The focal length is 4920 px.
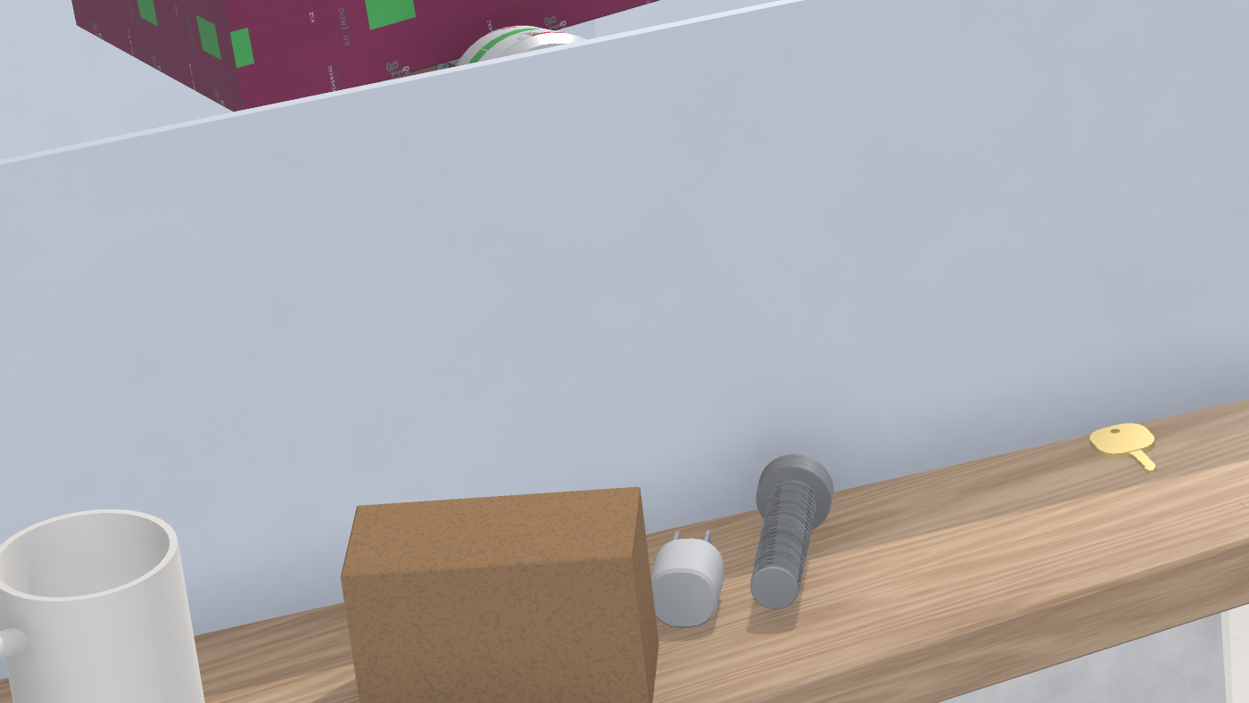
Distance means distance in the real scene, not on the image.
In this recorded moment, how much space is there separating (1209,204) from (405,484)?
13.96 inches

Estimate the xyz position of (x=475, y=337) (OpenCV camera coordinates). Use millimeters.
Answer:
(-60, -6, 1978)

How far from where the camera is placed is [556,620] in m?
1.881

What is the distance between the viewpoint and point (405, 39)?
6.743 ft

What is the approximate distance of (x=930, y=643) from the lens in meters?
1.931

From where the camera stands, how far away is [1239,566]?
1.978 m

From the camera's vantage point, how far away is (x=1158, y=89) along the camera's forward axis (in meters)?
2.015

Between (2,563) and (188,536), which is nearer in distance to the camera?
(2,563)

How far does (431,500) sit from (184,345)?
0.128m

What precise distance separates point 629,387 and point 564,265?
0.208ft

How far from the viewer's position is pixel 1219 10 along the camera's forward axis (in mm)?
2008

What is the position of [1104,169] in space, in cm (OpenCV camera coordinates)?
(19.8, -7.5, 202.3)

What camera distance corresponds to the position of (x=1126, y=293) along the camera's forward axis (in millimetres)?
2049

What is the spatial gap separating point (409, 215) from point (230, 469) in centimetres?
12.7

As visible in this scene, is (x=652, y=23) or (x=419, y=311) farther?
(x=652, y=23)

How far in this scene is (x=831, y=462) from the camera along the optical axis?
2.045m

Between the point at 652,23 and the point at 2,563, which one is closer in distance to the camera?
the point at 2,563
